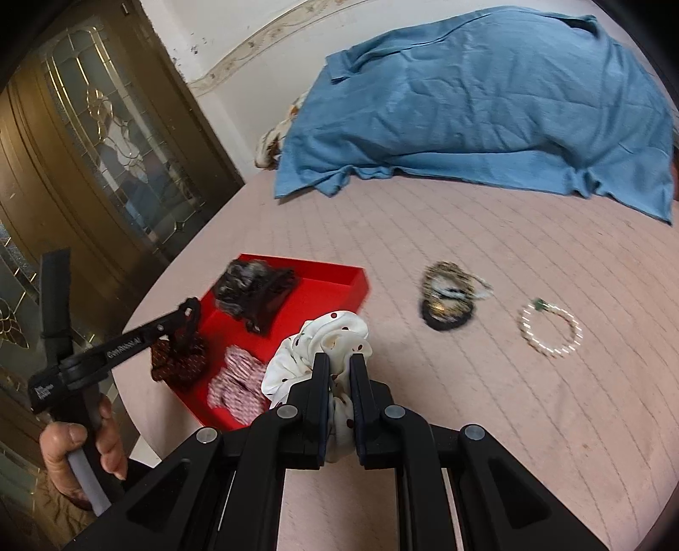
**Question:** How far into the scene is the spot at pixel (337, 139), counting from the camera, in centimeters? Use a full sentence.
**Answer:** From where the picture was taken, the spot at pixel (337, 139) is about 51.8 centimeters away.

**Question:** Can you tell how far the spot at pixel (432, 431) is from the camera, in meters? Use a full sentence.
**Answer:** From the lens, the spot at pixel (432, 431) is about 0.070 meters away.

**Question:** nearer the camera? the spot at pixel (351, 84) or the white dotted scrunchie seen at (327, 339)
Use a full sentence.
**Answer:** For the spot at pixel (351, 84) versus the white dotted scrunchie seen at (327, 339), closer to the camera is the white dotted scrunchie seen at (327, 339).

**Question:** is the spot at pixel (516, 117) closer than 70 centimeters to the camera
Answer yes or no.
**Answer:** Yes.

